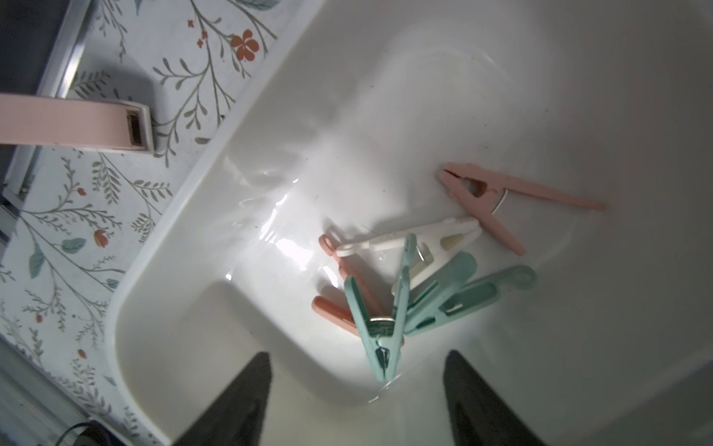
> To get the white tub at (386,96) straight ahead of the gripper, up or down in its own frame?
Up.
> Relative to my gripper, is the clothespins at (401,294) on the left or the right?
Right.
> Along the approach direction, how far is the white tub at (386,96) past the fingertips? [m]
Approximately 0.083 m.
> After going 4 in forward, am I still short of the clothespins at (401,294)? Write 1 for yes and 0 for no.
0
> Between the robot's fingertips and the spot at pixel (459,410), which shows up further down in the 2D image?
The spot at pixel (459,410).
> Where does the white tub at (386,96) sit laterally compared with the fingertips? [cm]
1.6 cm to the right.
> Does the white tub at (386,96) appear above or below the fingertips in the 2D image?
Above.
